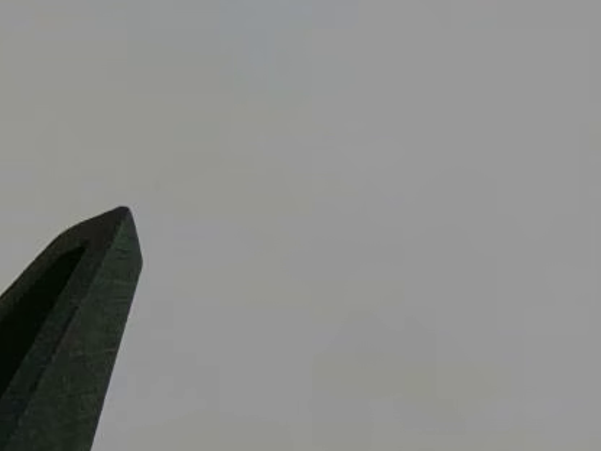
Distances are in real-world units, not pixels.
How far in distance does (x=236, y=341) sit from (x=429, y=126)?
13.3 centimetres

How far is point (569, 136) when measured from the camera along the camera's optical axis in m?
0.358

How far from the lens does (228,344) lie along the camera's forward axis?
25.9 centimetres

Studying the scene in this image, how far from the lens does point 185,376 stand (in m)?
0.249

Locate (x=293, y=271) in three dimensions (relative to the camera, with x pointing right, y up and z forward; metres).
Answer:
(-0.001, -0.014, 0.284)

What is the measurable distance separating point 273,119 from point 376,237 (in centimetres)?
7.2

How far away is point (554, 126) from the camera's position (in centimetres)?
36.3

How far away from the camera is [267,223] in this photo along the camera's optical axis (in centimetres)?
30.1

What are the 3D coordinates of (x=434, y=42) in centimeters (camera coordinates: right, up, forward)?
(5.9, 7.9, 40.6)

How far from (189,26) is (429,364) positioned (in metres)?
0.195

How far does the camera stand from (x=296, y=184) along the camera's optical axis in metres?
0.317

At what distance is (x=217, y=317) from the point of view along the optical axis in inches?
10.50

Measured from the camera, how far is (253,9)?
411mm

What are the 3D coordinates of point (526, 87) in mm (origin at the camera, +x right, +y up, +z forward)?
(94, 57, 383)

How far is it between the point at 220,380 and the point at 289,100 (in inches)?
5.51

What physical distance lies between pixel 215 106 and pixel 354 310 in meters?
0.112

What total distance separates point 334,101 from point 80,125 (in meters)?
0.093

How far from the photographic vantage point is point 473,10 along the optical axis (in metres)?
0.433
